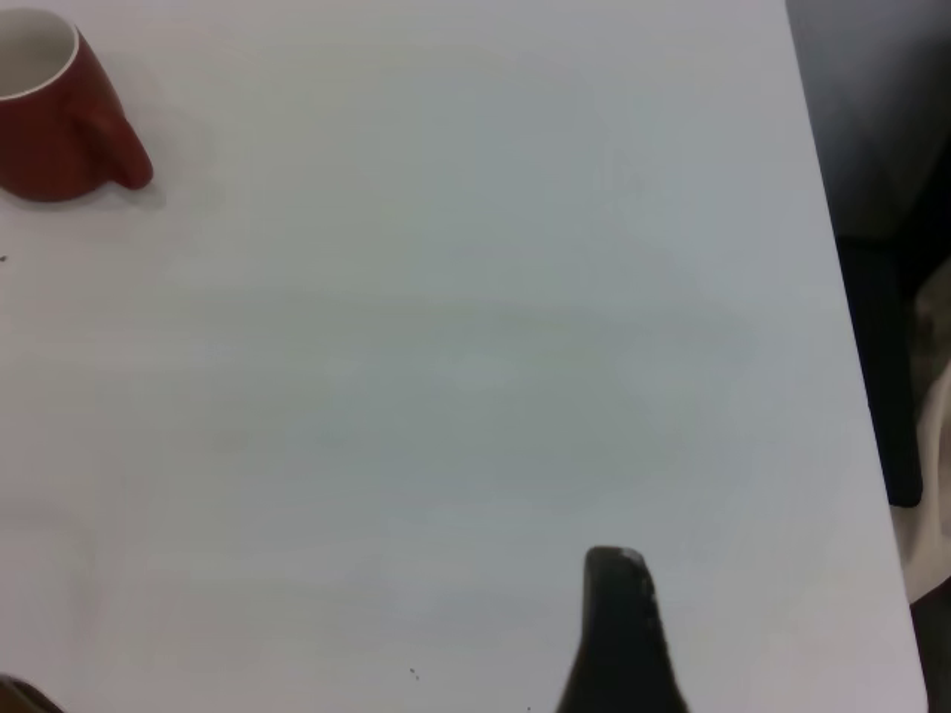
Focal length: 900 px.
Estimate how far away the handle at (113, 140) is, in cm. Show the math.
Physical size ≈ 6.0 cm
Endpoints: (88, 101), (143, 186)
Apparent size = √((143 - 88)² + (186 - 101)²) = 101 px
Depth = focal length · physical size / apparent size = 900 · 6.0 / 101 = 53.5 cm
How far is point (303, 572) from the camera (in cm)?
46.5
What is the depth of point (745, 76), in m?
0.652
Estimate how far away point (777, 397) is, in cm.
52.4
